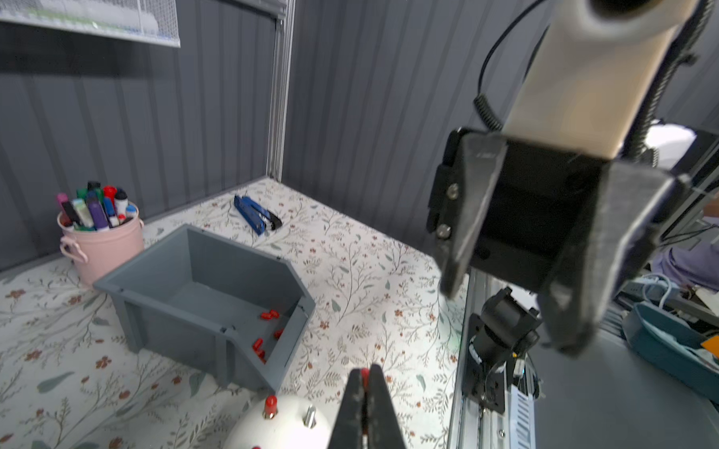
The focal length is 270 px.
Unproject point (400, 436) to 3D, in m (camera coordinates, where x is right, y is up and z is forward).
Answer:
(0.010, -0.049, 0.065)

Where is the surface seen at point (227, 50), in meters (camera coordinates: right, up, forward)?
(-0.322, 0.398, 0.662)

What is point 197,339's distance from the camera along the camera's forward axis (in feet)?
1.105

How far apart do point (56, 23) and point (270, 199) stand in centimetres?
52.4

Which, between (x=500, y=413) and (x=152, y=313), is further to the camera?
(x=500, y=413)

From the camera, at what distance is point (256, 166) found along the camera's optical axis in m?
0.902

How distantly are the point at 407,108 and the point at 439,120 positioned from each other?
0.088 meters

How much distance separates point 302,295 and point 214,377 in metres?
0.164

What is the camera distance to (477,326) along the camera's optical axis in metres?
0.587

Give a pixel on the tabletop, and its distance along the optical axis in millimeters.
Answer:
(369, 272), 656 millimeters

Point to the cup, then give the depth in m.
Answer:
(105, 249), 0.413 m

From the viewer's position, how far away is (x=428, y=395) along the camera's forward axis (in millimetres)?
441

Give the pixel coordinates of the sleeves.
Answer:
(269, 314)

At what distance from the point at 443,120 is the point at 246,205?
554 millimetres

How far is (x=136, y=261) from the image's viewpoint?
374 millimetres

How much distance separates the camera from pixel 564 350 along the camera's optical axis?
9.5 cm

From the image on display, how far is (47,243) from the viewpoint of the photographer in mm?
473

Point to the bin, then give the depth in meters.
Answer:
(175, 334), 0.343 meters

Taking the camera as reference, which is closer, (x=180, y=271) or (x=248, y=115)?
(x=180, y=271)

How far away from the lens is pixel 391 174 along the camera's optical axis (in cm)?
80.5

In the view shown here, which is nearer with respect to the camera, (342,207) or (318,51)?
(318,51)
